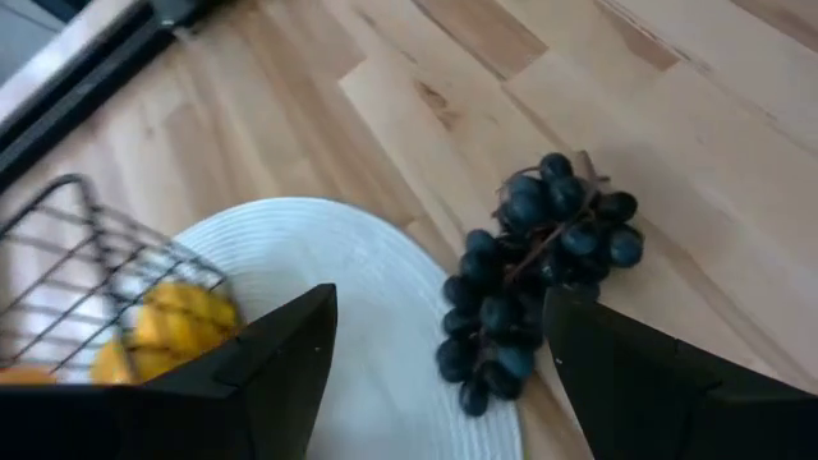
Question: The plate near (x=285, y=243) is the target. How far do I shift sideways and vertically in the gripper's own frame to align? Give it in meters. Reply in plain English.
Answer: The in-plane displacement from the gripper axis to the plate near (x=285, y=243) amounts to 0.107 m to the left and 0.059 m down.

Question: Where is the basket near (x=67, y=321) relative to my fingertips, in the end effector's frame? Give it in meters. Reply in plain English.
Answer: The TCP reaches the basket near (x=67, y=321) after a tool-frame translation of 0.323 m to the left, 0.146 m down and 0.224 m forward.

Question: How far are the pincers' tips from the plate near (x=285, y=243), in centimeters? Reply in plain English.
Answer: The plate near (x=285, y=243) lies roughly 23.1 cm from the fingertips.

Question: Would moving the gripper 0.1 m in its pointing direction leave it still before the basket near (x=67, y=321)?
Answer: Yes.

